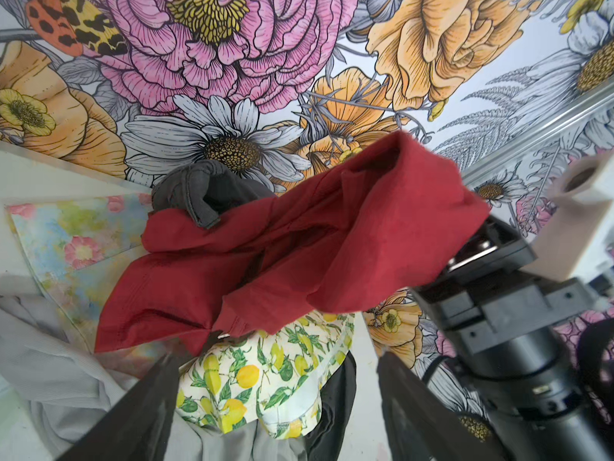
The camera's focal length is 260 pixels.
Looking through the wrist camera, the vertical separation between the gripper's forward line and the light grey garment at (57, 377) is 0.142 m down.
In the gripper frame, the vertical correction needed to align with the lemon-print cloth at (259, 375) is 0.167 m down.
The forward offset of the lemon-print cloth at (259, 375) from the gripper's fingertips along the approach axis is 0.113 m.
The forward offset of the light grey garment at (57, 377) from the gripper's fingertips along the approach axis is 0.096 m.
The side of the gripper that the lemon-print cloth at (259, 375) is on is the left.
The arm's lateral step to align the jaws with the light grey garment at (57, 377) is 0.206 m left.
